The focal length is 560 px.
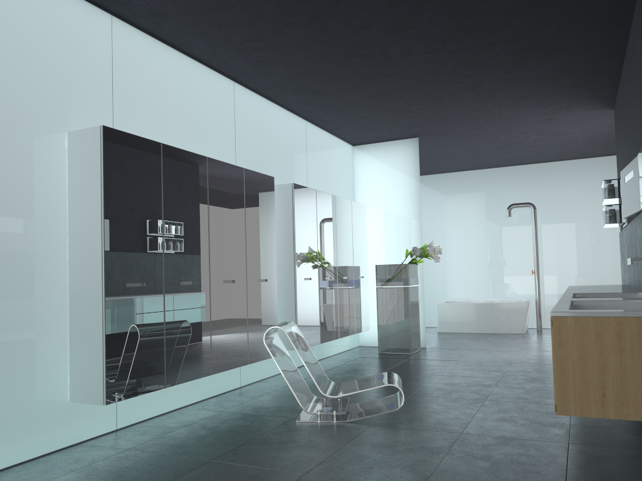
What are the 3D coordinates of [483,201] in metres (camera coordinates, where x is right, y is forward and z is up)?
(3.86, 13.20, 1.22)

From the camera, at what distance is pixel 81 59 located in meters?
4.76

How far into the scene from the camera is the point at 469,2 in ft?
16.7

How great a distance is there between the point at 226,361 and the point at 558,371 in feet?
12.0

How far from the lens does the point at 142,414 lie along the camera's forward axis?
523cm

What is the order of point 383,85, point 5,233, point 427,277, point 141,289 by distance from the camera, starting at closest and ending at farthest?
point 5,233, point 141,289, point 383,85, point 427,277

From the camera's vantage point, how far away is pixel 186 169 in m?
5.36

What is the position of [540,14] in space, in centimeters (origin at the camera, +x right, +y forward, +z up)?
(211, 536, 230)

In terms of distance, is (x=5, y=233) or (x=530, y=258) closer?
(x=5, y=233)

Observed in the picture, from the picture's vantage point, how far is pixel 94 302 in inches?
174

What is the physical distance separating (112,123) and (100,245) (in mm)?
1303

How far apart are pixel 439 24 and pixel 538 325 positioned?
8219mm

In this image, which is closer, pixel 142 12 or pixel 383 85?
pixel 142 12

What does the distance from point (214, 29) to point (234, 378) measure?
3.88 meters

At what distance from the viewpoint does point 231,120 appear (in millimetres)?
6823

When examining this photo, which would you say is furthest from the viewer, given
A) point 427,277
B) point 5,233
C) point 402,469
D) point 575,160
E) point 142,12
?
point 427,277

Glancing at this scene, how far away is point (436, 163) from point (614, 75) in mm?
5438

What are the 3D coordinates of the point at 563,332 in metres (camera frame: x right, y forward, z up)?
(1.31, 3.00, -0.43)

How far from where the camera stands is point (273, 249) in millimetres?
6819

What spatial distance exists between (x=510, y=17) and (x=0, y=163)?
4.70 meters

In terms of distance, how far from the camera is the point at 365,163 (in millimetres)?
10396

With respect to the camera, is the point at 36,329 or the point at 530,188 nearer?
the point at 36,329

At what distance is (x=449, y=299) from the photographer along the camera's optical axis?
531 inches
